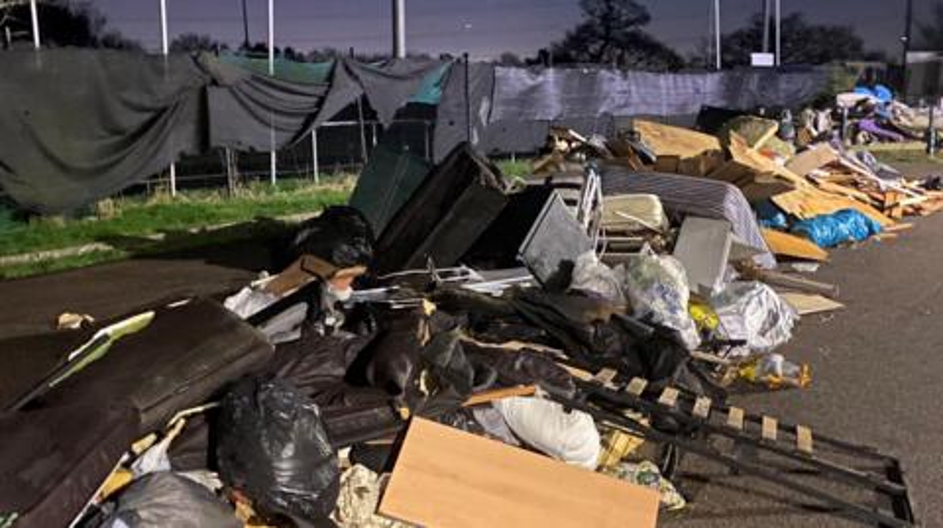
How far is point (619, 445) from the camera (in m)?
4.773
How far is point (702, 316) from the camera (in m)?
6.625
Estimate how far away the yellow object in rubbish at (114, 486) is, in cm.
364.8
